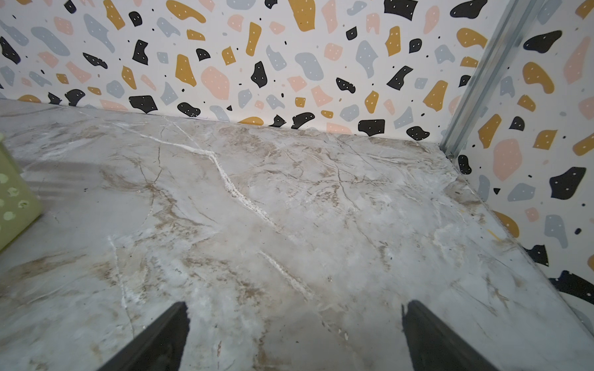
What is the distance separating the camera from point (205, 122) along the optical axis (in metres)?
0.44

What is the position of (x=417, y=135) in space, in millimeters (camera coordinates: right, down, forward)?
(260, -101, 479)

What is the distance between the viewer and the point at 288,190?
30.8cm

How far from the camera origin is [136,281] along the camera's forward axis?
0.20 m

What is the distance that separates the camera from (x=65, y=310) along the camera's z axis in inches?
7.03

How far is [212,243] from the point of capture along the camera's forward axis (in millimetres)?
236

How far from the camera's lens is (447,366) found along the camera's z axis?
0.228 ft

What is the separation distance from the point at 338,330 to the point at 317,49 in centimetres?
40.7

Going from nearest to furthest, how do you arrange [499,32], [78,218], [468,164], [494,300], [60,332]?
[60,332]
[494,300]
[78,218]
[499,32]
[468,164]

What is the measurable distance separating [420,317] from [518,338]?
18.7 centimetres

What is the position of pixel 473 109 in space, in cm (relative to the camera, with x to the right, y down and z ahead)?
(33.2, -13.2, 41.7)

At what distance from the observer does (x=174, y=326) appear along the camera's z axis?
85 mm

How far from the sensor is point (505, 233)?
0.895 ft

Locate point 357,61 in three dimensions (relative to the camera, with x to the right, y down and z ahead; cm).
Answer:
(11.1, -21.3, 41.0)

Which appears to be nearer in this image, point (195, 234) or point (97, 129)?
point (195, 234)

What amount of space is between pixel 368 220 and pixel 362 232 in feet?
0.08

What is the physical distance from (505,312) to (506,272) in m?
0.05

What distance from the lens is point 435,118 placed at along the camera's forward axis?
0.46 metres

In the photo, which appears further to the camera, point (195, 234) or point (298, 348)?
point (195, 234)

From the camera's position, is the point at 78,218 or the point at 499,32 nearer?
the point at 78,218

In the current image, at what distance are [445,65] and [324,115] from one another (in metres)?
0.23

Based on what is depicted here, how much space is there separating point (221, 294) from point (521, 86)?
50.1 centimetres

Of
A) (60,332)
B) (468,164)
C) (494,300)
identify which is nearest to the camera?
(60,332)
